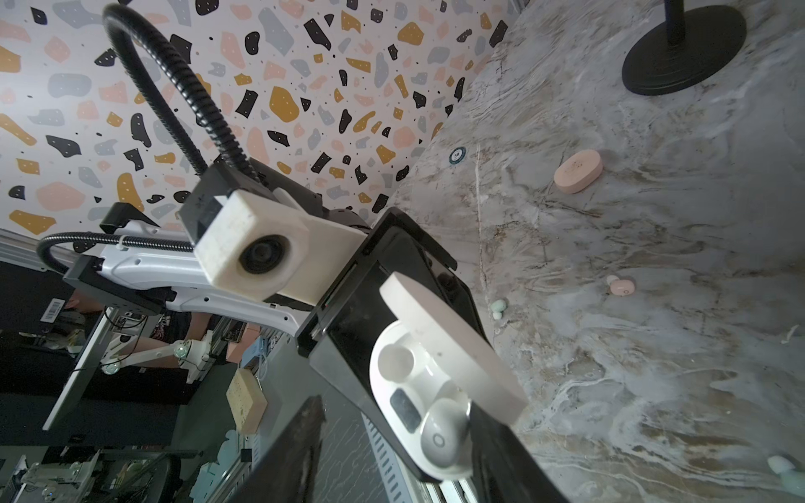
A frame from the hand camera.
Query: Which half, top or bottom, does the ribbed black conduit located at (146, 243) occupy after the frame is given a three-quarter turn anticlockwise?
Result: top
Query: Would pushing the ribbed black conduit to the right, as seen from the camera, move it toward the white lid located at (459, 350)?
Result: yes
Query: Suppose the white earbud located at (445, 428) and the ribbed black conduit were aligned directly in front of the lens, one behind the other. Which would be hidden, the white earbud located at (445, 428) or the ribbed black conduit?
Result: the ribbed black conduit
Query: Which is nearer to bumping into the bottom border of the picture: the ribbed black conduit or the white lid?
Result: the white lid
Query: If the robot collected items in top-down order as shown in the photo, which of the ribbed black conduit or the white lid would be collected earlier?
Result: the ribbed black conduit
